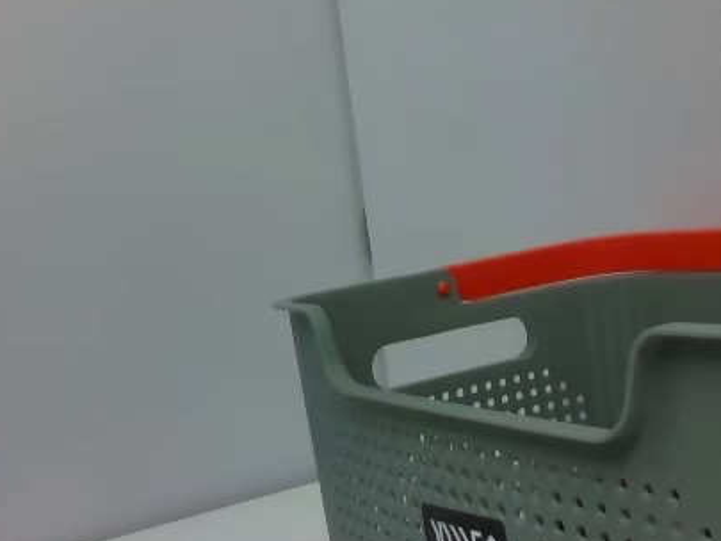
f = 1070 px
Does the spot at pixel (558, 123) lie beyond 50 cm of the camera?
yes
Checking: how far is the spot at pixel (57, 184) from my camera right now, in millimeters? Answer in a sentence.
The spot at pixel (57, 184) lies at roughly 865 mm from the camera.
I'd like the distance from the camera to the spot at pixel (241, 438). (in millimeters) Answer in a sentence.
The spot at pixel (241, 438) appears at a camera distance of 930 mm.
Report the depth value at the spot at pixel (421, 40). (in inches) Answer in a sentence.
From the viewpoint of this photo, the spot at pixel (421, 40) is 33.8 in away.
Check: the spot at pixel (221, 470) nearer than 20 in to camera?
no
